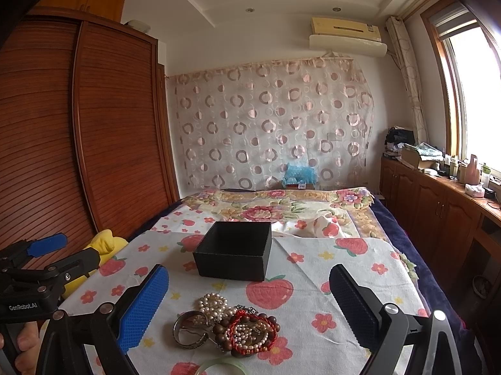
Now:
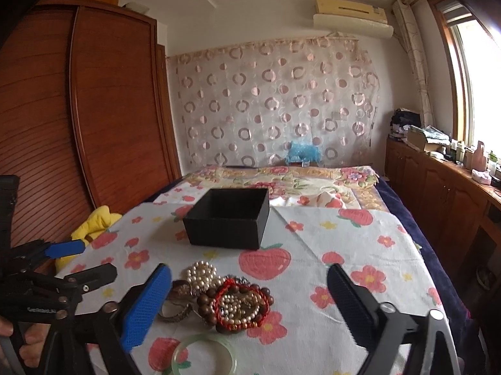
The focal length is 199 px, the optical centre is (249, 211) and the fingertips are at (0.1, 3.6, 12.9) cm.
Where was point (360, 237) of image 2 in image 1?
[356, 266]
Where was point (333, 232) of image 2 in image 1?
[331, 262]
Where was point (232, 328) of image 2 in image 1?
[245, 352]
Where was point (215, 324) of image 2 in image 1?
[230, 350]
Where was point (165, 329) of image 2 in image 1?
[183, 354]
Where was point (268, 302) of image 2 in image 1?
[276, 329]
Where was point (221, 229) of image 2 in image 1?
[229, 263]
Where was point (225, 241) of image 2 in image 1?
[232, 274]
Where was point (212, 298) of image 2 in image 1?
[226, 327]
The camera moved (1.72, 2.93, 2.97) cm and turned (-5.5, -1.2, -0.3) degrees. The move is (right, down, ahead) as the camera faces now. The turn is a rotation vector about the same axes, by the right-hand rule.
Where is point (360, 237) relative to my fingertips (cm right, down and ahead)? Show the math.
Same point in image 1: (356, 266)
Lens distortion: too large to triangulate
Estimated depth ≈ 30.9 cm
Right of the camera ≈ 19.6 cm
Down from the camera ≈ 4.6 cm
From the fingertips = (right, down, depth) - fingertips = (19.6, 4.6, 30.9) - (0.1, 3.6, 12.9) = (19.5, 1.0, 18.0) cm
Would closing now pinch that exact spot? no
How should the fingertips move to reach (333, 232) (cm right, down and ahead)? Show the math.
Same point in image 1: (331, 262)
Lens distortion: too large to triangulate
Estimated depth ≈ 33.4 cm
Right of the camera ≈ 15.3 cm
Down from the camera ≈ 3.8 cm
From the fingertips = (right, down, depth) - fingertips = (15.3, 3.8, 33.4) - (0.1, 3.6, 12.9) = (15.2, 0.2, 20.5) cm
Would closing now pinch that exact spot? no
